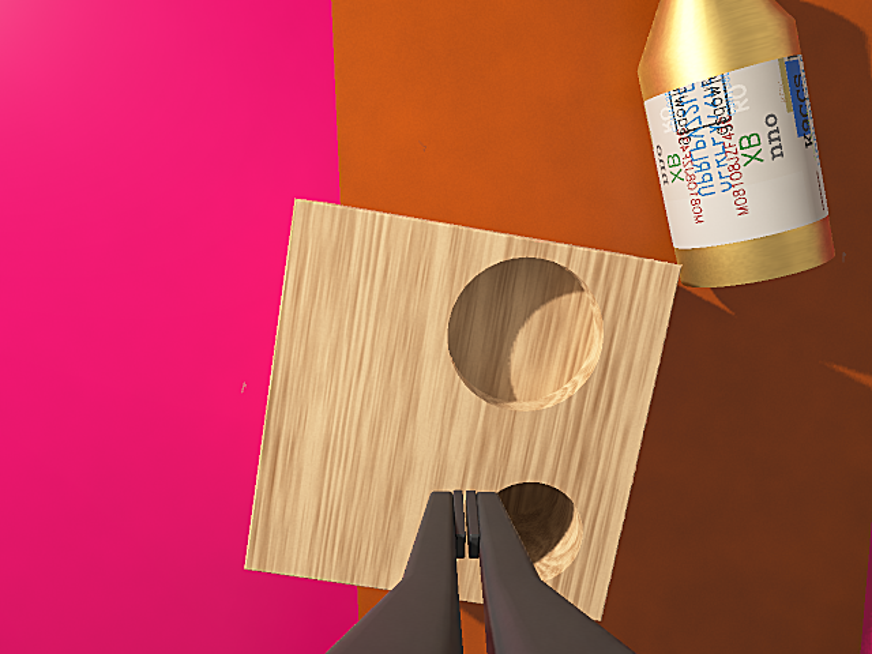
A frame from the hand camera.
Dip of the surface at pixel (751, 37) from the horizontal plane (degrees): 1
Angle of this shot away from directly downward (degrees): 9
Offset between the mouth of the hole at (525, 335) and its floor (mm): 12
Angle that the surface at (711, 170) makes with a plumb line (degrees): 49
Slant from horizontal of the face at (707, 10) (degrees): 37
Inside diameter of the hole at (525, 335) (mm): 50
